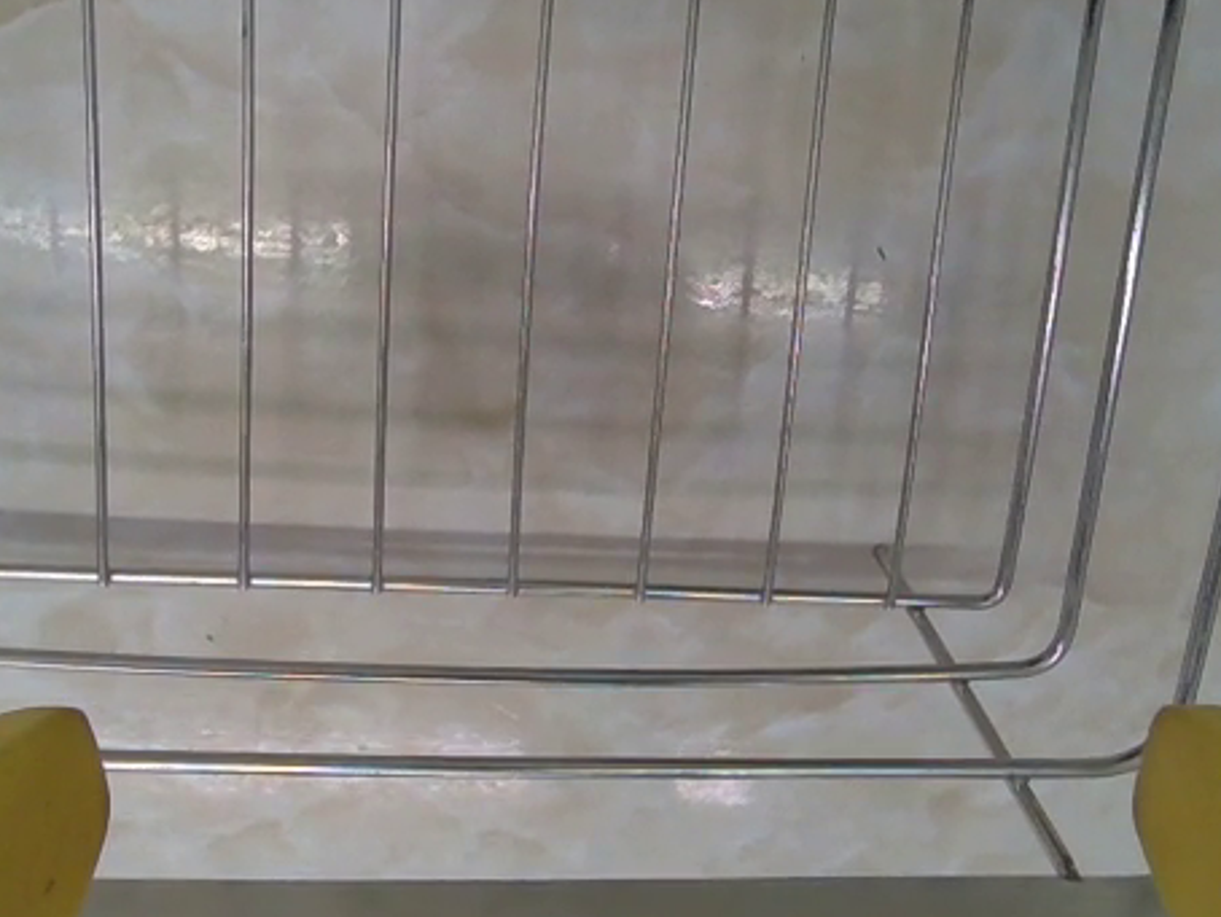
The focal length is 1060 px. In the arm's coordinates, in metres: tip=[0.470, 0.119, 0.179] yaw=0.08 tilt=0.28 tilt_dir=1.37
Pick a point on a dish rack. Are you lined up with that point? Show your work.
Dish rack: at (649, 566)
Going straight down, the gripper lands at: (560, 385)
Error right in the picture ≈ 0.022 m
Error up in the picture ≈ -0.049 m
Picture right, in the arm's axes = (cos(yaw), sin(yaw)) = (cos(0.08), sin(0.08)) = (0.997, 0.080)
Picture up, in the arm's axes = (-sin(yaw), cos(yaw)) = (-0.080, 0.997)
Move = error right × picture right + error up × picture up = 0.022 × (0.997, 0.080) + (-0.049) × (-0.080, 0.997) = (0.026, -0.047) m
New position = tip + move = (0.470, 0.119) + (0.026, -0.047) = (0.496, 0.072) m
Length of the move = √(0.026² + (-0.047)²) = 0.054 m
Lined up (within 0.02 m)? 0.054 ≥ 0.02, so no
